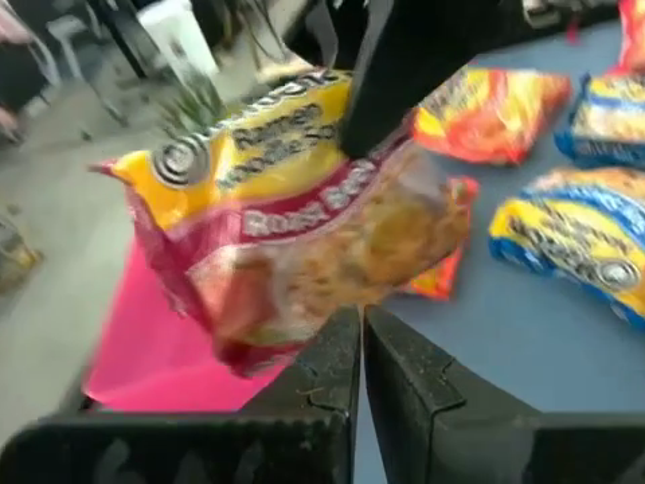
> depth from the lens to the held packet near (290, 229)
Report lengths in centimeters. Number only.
15.2
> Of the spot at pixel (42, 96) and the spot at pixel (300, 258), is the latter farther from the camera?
No
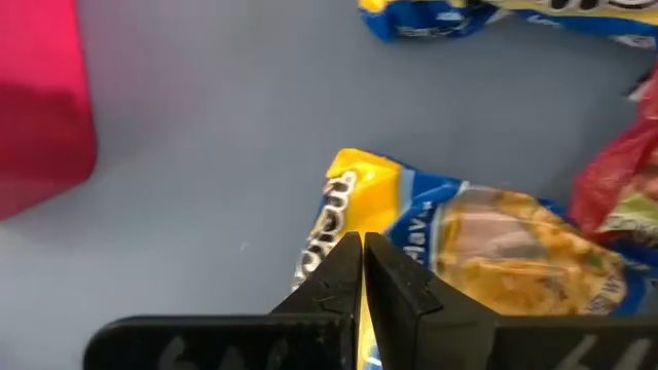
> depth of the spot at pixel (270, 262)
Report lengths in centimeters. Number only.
15.3
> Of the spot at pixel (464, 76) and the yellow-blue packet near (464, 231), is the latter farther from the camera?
No
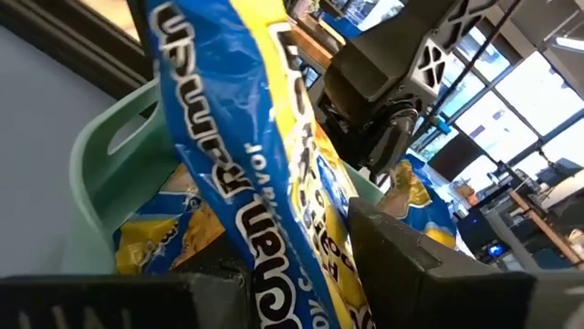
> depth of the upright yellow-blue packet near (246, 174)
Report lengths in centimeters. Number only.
6.6
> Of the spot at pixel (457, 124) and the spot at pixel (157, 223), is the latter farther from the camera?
No
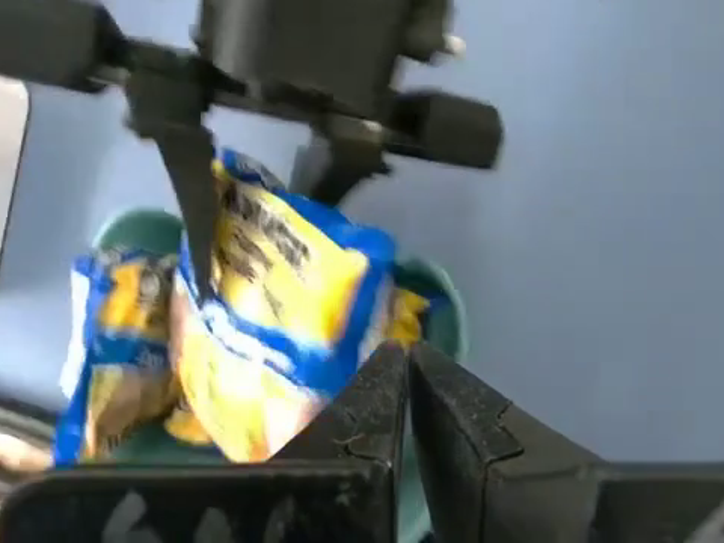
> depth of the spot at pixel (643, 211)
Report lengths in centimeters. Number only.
26.0
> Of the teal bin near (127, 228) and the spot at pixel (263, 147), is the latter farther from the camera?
Yes
